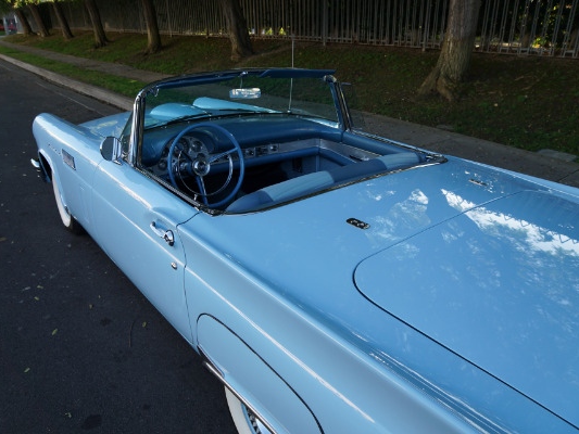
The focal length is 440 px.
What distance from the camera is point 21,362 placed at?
104 inches

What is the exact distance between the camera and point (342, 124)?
3.28 meters

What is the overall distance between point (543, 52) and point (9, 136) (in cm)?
1020

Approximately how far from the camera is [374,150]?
9.84 ft

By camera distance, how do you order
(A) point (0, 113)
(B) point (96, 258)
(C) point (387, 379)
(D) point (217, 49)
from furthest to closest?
(D) point (217, 49)
(A) point (0, 113)
(B) point (96, 258)
(C) point (387, 379)

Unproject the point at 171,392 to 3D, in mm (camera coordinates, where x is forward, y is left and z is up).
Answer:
(2454, 655, -970)

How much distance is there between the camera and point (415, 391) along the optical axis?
114 cm

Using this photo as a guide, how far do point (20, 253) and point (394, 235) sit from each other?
3421 mm

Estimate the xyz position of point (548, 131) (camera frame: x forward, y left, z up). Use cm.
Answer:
(655, -378, 125)

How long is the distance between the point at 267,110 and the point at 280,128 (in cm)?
41

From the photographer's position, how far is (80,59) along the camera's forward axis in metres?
17.8

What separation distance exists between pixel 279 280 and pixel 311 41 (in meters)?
13.9

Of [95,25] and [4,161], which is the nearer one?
[4,161]

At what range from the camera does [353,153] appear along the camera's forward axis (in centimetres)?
312

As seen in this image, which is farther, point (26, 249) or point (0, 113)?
point (0, 113)

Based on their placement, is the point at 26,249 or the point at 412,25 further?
the point at 412,25

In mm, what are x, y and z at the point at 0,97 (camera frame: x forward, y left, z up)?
(10456, 6840, 2841)

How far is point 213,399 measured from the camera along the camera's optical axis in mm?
2410

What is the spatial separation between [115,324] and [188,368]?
0.70 meters

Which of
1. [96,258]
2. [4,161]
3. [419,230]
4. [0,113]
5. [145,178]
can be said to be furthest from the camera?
[0,113]

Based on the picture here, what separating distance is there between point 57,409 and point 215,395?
0.82 m

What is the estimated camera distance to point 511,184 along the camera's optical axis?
2.38 metres

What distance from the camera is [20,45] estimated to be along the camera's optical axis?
85.1 ft
